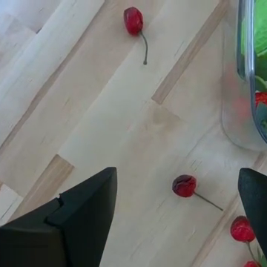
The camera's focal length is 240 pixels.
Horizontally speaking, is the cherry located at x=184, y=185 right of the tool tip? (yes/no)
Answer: Yes.
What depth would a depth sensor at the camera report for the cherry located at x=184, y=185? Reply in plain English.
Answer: I'd estimate 0.210 metres.
